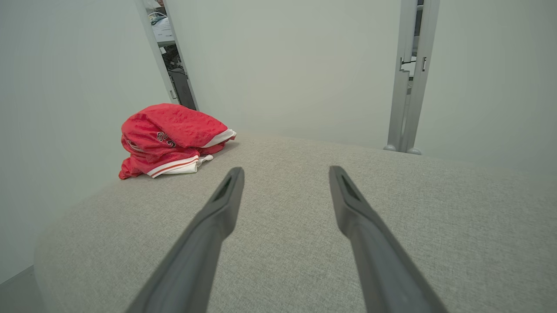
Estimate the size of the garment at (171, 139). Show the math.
Actual span: about 24.1 cm
Endpoints: (121, 142), (235, 136)
Span in the image = sqrt((235 - 121)^2 + (142 - 136)^2) = 114 px
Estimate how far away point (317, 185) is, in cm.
33.3
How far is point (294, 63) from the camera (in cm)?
74.2
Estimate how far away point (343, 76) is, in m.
0.670
